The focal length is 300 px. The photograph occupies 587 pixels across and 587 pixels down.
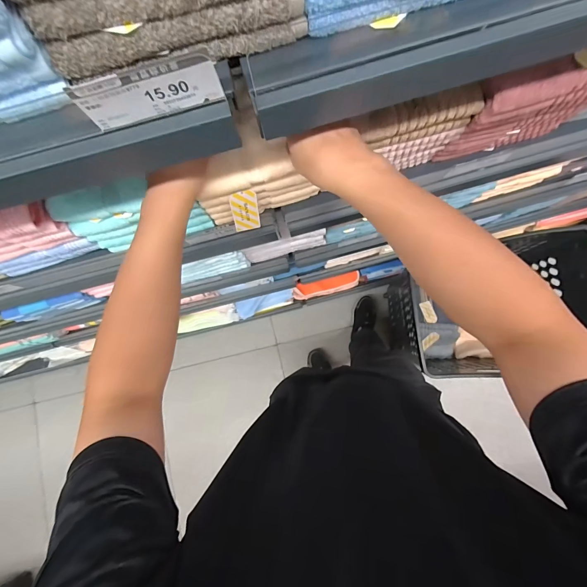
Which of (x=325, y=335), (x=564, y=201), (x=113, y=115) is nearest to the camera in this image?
(x=113, y=115)

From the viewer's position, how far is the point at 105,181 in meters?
0.390

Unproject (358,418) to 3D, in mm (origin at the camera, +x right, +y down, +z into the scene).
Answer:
(75, 144, 349)

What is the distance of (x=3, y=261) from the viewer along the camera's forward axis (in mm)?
480

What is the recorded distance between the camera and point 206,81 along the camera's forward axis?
219 millimetres

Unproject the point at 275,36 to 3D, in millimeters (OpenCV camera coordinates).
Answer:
(-14, -198, 235)

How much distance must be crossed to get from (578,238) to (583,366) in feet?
3.044

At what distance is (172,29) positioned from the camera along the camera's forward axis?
0.692 feet

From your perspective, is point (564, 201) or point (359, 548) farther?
point (564, 201)

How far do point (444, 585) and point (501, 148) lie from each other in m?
0.593

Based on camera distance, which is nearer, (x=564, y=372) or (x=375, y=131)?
(x=564, y=372)

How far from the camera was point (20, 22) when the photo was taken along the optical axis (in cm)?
19.3

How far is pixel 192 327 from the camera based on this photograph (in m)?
1.268

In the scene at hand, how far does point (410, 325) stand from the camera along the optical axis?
1089mm

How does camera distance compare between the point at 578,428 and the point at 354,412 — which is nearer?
the point at 578,428

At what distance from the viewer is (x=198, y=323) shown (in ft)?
4.191

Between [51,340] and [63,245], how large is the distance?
3.050 ft

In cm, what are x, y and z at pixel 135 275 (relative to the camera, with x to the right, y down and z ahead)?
(-16.6, -1.9, 32.0)

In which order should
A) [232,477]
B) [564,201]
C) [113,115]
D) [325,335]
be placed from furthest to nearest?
[325,335] → [564,201] → [232,477] → [113,115]

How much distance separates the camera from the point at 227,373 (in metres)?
1.604

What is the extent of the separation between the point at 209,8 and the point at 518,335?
1.134 ft

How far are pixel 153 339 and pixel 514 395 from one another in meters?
0.351

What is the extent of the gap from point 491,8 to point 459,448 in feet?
1.180
